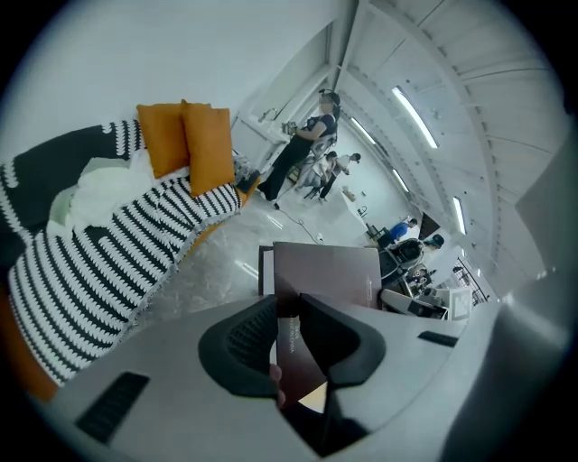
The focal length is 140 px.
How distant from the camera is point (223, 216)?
2.770ft

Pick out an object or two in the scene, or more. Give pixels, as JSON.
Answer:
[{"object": "book", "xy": [330, 271]}]

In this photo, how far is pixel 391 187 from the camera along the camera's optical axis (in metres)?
5.282

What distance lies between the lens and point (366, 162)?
5.093 m

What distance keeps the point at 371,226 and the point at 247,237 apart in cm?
684.7

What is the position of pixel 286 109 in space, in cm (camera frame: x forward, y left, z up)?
(258.5, 2.7, 277.1)

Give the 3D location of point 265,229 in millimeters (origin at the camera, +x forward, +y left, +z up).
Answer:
(1642, 277, -11)

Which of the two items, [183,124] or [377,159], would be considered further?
[377,159]

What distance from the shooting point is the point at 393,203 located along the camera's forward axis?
5545 mm

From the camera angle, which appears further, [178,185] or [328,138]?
[328,138]

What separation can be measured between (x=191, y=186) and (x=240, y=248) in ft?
2.343

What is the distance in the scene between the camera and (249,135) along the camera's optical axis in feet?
4.319

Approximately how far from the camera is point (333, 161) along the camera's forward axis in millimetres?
3213

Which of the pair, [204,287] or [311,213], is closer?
[204,287]

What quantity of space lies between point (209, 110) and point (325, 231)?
272.5 cm

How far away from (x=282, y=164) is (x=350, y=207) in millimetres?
2567

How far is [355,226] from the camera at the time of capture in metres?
3.240

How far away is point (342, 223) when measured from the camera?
3267 mm
